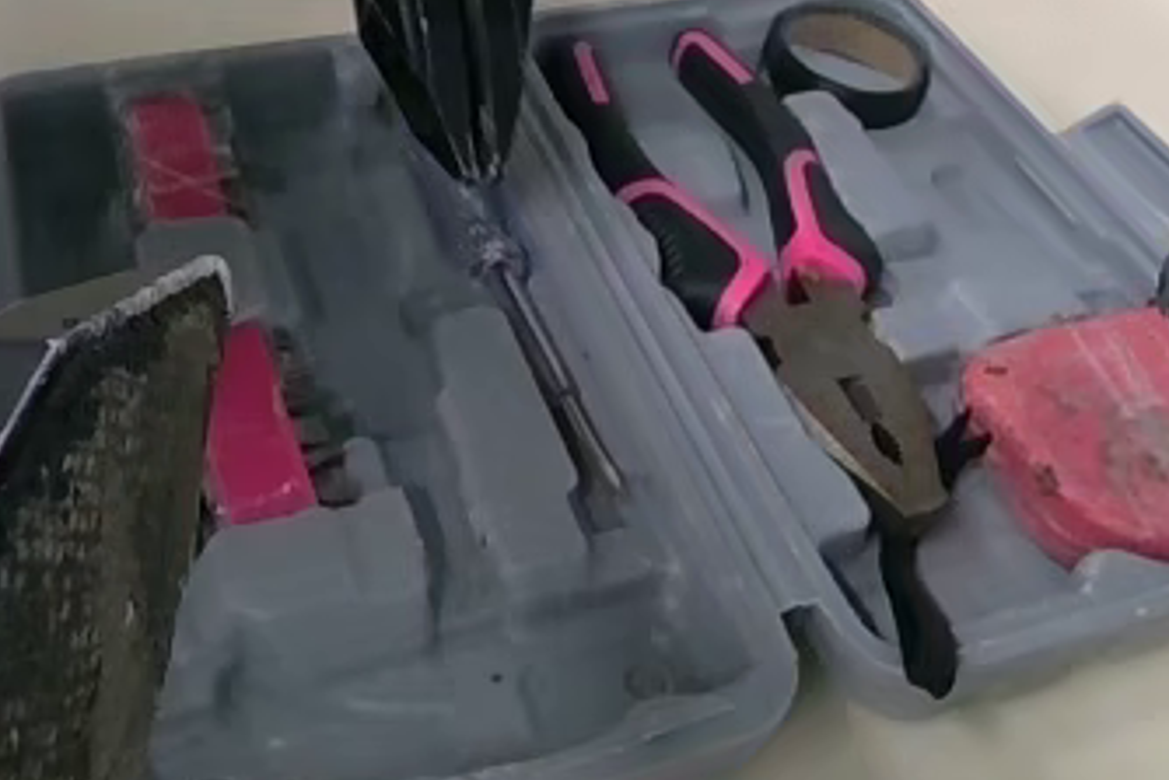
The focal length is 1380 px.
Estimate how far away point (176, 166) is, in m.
0.292
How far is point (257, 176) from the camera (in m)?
0.303
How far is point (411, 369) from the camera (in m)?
0.275
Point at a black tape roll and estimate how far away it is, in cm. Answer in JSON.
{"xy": [841, 33], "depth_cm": 36.7}
